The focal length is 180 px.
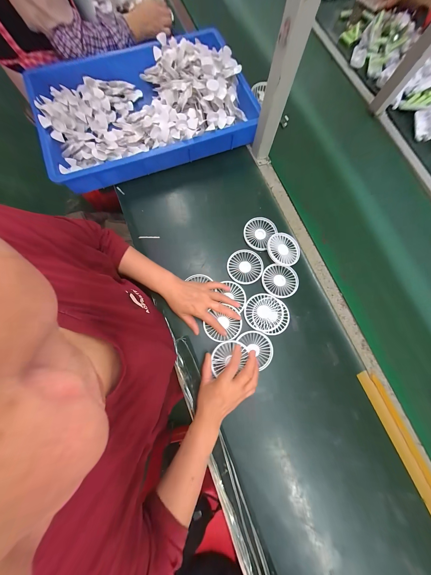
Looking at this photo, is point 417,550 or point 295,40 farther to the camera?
point 417,550

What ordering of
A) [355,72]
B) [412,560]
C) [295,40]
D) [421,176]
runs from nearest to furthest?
[295,40], [412,560], [421,176], [355,72]

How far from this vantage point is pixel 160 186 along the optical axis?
20.99 inches

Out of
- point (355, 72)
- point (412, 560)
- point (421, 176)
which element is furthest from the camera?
point (355, 72)

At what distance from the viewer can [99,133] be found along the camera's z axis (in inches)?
19.68

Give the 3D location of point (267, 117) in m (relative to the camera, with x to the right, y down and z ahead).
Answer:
(0.128, -0.420, 0.456)

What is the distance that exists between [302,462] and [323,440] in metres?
0.065

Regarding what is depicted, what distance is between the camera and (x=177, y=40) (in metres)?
0.567

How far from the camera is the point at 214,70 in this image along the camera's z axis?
48.8 centimetres

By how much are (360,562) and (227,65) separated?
1.173m

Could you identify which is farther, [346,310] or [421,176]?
[421,176]

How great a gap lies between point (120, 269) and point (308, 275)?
444 mm

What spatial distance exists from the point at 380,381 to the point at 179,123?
800mm

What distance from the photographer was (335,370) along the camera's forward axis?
425mm

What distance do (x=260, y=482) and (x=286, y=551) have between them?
0.387 ft

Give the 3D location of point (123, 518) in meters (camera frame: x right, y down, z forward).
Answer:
(-0.097, 0.245, 0.196)

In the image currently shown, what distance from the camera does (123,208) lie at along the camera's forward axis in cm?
50.6

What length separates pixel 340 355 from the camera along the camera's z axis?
0.429m

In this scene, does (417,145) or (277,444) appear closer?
(277,444)

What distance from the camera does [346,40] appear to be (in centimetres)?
68.1

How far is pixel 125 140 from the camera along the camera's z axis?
482 millimetres

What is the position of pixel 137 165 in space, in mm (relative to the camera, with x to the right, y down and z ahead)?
(-203, -317, 481)

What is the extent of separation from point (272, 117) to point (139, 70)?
0.481 metres
